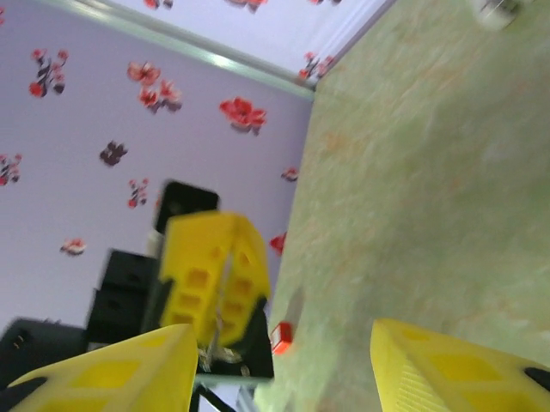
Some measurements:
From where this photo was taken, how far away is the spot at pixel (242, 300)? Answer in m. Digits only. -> 0.153
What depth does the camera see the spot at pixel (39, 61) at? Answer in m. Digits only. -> 0.687
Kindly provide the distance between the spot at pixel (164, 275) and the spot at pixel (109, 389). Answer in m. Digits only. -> 0.082
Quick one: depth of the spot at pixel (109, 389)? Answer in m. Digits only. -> 0.061
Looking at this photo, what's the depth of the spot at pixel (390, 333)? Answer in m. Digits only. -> 0.079
